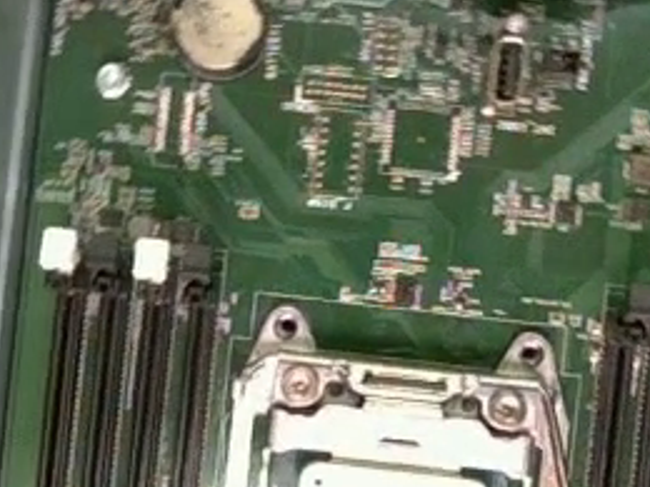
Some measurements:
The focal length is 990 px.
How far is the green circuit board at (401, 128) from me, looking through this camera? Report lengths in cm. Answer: 22.7
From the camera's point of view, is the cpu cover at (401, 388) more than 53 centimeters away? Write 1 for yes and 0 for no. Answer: 0
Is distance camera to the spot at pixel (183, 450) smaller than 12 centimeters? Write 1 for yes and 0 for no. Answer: 0
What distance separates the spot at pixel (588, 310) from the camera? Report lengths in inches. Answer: 8.8
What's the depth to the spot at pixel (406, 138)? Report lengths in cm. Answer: 22.7
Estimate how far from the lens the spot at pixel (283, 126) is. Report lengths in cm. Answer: 22.8
